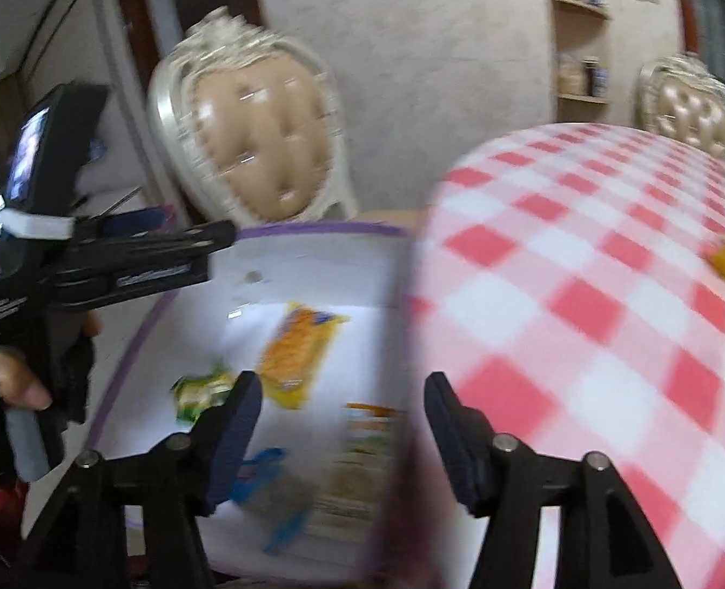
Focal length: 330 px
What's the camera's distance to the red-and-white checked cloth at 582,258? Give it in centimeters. ~24.7cm
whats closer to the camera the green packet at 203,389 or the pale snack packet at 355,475 the pale snack packet
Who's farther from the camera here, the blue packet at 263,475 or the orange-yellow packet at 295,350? the orange-yellow packet
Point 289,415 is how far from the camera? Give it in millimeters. ~307mm
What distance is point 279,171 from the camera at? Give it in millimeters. ~642mm
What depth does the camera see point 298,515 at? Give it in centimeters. ~23.0cm
